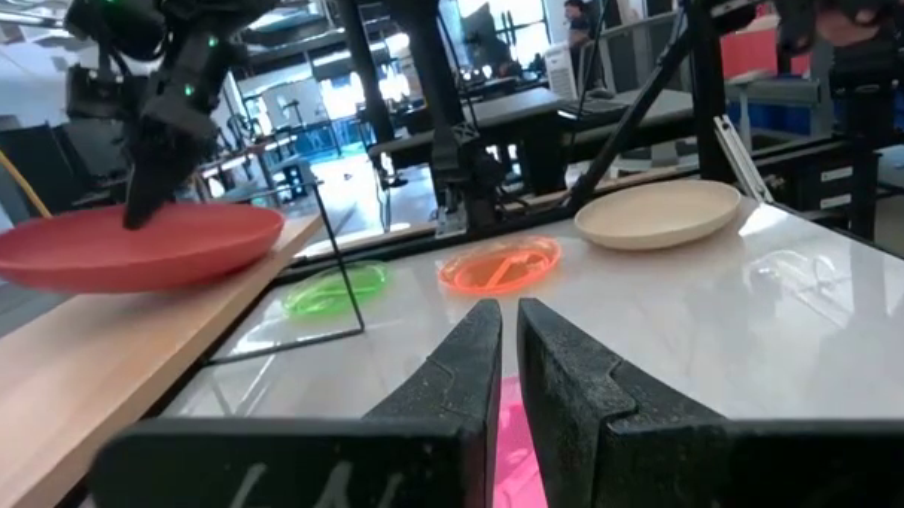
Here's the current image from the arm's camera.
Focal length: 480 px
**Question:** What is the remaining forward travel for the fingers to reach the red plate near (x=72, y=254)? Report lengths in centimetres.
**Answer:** 26 centimetres more.

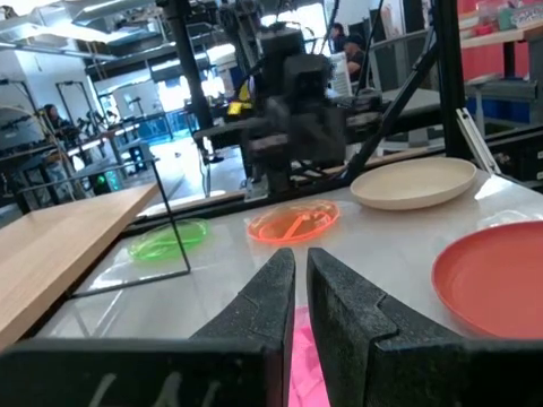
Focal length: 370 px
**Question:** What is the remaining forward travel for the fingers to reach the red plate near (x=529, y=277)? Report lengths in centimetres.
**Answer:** 21 centimetres more.

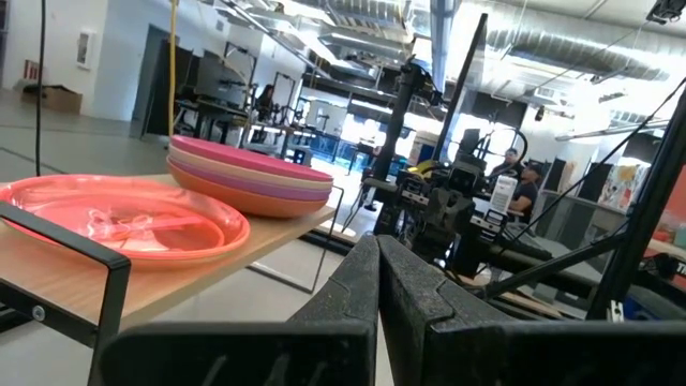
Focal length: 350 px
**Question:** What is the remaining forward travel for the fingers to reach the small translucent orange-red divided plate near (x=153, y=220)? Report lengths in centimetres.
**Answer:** 15 centimetres more.

